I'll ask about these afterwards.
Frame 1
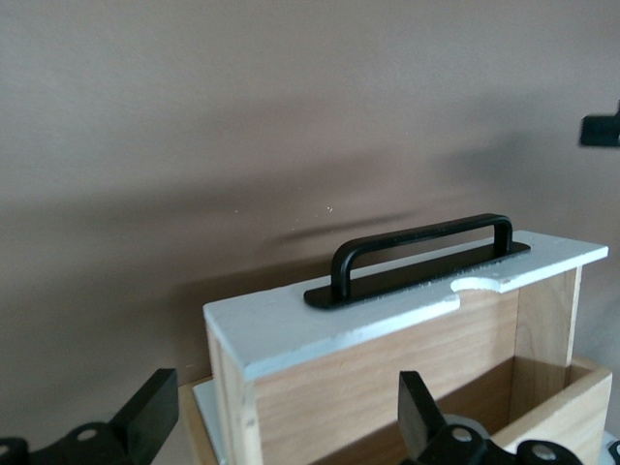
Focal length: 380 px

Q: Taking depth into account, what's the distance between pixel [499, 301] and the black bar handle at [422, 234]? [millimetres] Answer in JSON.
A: {"answer_mm": 167}
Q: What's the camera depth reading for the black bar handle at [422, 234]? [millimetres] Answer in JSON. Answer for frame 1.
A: {"answer_mm": 268}
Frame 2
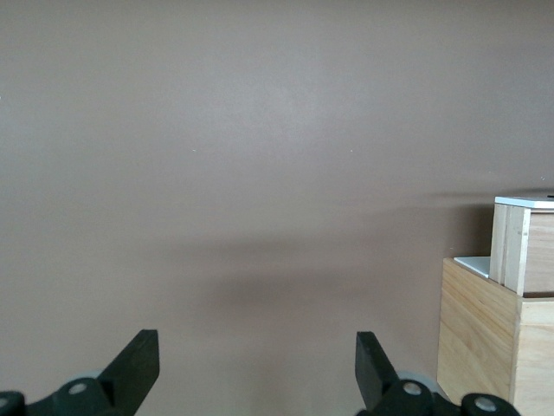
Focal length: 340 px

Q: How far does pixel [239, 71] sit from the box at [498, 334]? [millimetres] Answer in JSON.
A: {"answer_mm": 565}
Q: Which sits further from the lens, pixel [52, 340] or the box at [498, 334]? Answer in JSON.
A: {"answer": "pixel [52, 340]"}
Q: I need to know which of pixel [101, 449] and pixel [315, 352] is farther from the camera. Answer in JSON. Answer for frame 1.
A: {"answer": "pixel [315, 352]"}
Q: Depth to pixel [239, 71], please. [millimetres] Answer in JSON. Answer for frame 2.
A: {"answer_mm": 563}
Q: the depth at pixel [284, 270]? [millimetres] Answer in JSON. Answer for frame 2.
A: {"answer_mm": 619}
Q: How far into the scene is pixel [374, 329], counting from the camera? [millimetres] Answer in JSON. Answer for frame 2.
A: {"answer_mm": 640}
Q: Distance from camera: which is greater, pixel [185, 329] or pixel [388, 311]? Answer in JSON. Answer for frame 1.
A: {"answer": "pixel [185, 329]"}
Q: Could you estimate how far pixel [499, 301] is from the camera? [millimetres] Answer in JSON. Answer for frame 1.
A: {"answer_mm": 375}
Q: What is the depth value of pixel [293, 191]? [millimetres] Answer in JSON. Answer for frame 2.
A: {"answer_mm": 598}
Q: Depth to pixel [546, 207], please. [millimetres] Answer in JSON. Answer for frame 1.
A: {"answer_mm": 596}
